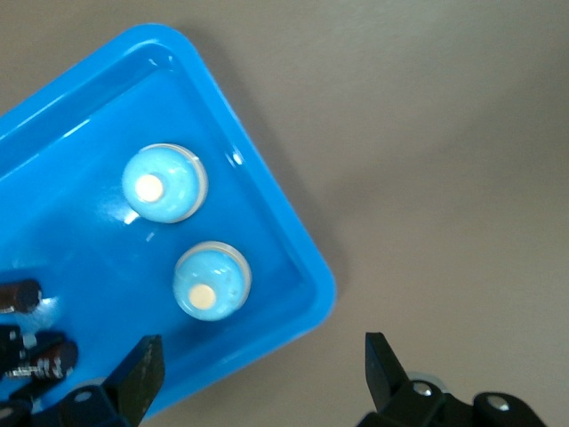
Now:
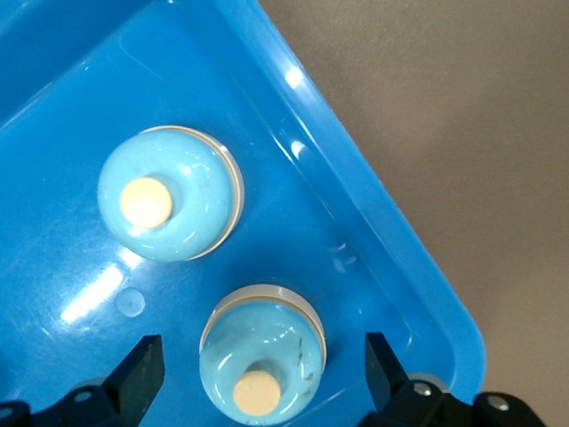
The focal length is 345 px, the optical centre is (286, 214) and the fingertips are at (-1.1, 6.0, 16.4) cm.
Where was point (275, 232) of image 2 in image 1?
[225, 210]
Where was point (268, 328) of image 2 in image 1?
[214, 265]
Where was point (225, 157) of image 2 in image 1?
[195, 164]
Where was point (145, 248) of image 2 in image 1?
[146, 213]
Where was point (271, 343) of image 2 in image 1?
[214, 273]
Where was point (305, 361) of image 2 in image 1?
[232, 283]
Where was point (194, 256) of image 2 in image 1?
[174, 221]
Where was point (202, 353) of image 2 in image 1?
[175, 273]
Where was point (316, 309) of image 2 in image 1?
[246, 258]
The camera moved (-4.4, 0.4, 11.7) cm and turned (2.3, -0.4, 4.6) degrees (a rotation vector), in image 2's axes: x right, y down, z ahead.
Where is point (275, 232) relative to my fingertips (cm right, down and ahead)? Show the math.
In image 1: (225, 210)
Lens distortion: small
Without the rotation = (225, 210) rotated by (-2.3, 0.4, -4.6) degrees = (228, 229)
Parallax in x = 228 - 275 = -47 px
Pixels from centre = 228 - 286 = -58 px
Depth = (focal length * move right - pixels from centre * move ahead) / parallax = (345 * (-4.4) - (-58) * 11.7) / (-47) = (-1518 - (-678.6)) / (-47) = -839.4 / (-47) = 17.9 cm
Right of the camera = (x - centre x) * depth / focal length = (275 - 286) * 17.9 / 345 = -0.6 cm
Down from the camera = (y - centre y) * depth / focal length = (232 - 214) * 17.9 / 345 = 0.9 cm
Offset = (right, down, depth) - fingertips = (-0.6, 0.9, 17.9) - (-1.1, 6.0, 16.4) = (0.5, -5.1, 1.5) cm
Between the fingers? no
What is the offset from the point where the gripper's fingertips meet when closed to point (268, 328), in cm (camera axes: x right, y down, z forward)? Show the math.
In image 1: (214, 265)
Lens distortion: small
Without the rotation = (214, 265) rotated by (-2.3, 0.4, -4.6) degrees = (221, 285)
Parallax in x = 221 - 268 = -47 px
Pixels from centre = 221 - 286 = -65 px
Depth = (focal length * move right - pixels from centre * move ahead) / parallax = (345 * (-4.4) - (-65) * 11.7) / (-47) = (-1518 - (-760.5)) / (-47) = -757.5 / (-47) = 16.1 cm
Right of the camera = (x - centre x) * depth / focal length = (268 - 286) * 16.1 / 345 = -0.8 cm
Down from the camera = (y - centre y) * depth / focal length = (328 - 214) * 16.1 / 345 = 5.3 cm
Offset = (right, down, depth) - fingertips = (-0.8, 5.3, 16.1) - (-1.1, 6.0, 16.4) = (0.3, -0.7, -0.3) cm
Between the fingers? yes
